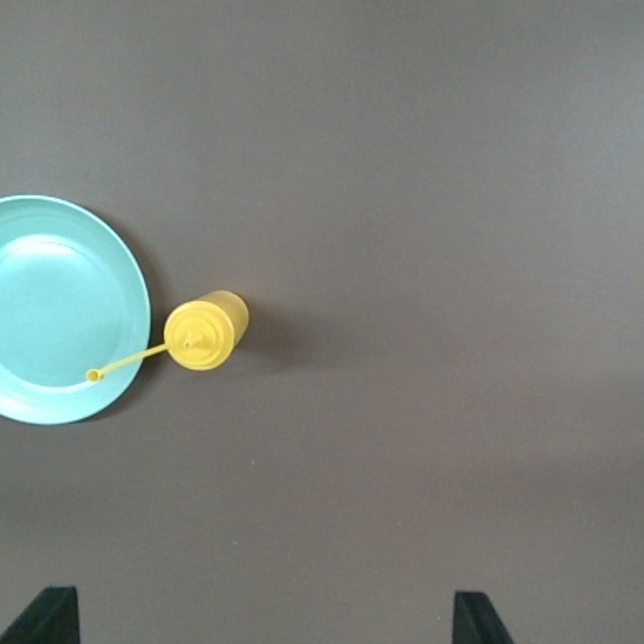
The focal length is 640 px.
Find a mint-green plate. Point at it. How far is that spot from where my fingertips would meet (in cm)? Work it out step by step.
Where the fingertips would meet: at (271, 605), depth ≈ 16.4 cm
Mint-green plate: at (35, 295), depth ≈ 57.0 cm
Forward = object depth − fingertip depth = 57.0 − 16.4 = 40.6 cm
Right of the fingertips ≈ -23.7 cm
Down from the fingertips ≈ -12.8 cm
Total distance = √(forward² + right² + down²) = √(40.6² + (-23.7)² + (-12.8)²) = 48.7 cm
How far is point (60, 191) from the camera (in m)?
0.56
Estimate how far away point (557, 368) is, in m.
0.57
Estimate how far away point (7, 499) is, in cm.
61.4
